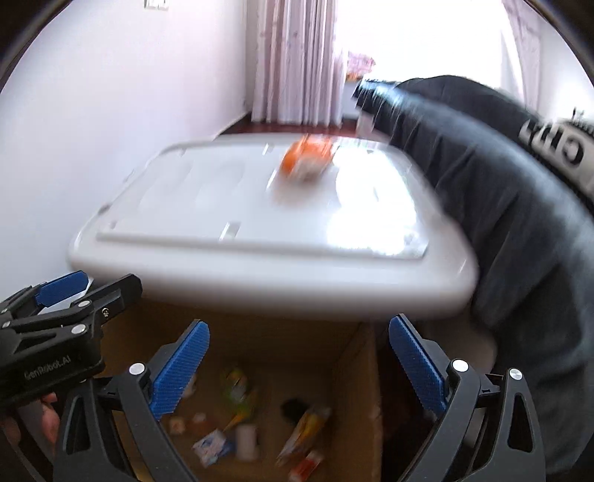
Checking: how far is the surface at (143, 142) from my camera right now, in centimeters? Maybe 65.8 cm.
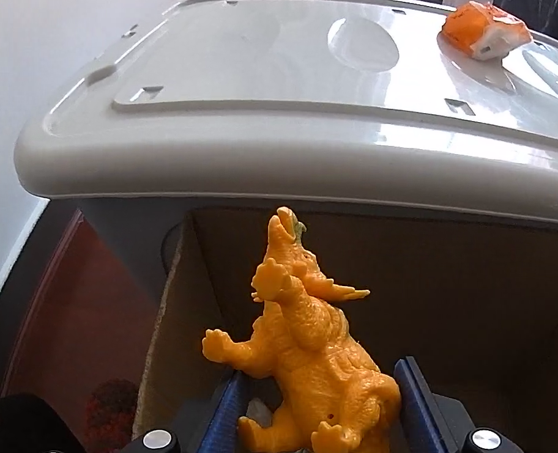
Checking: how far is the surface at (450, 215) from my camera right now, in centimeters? Maybe 21.4 cm.
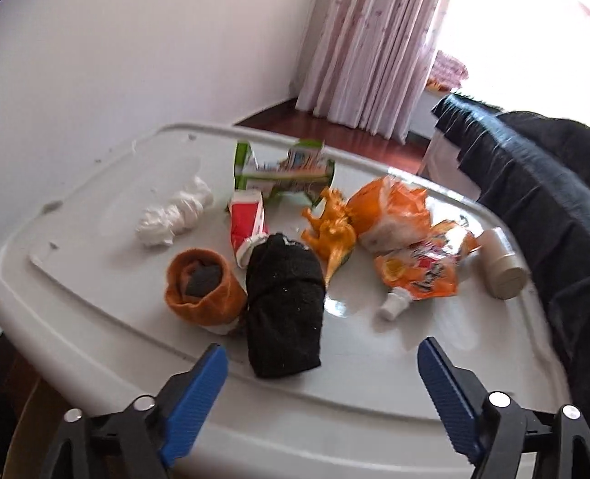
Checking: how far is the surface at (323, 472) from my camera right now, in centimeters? Maybe 11.1 cm.
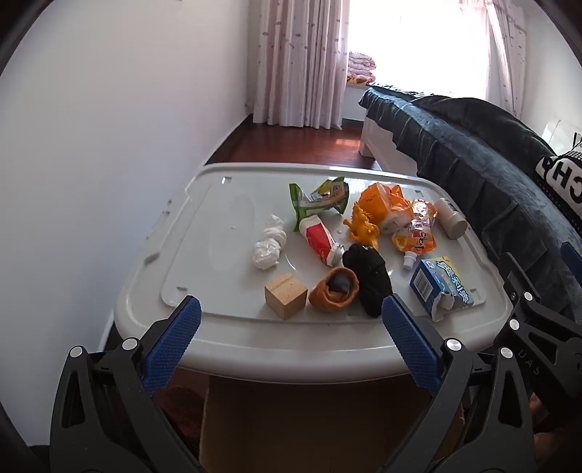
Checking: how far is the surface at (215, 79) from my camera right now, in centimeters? Maybe 98.0 cm.
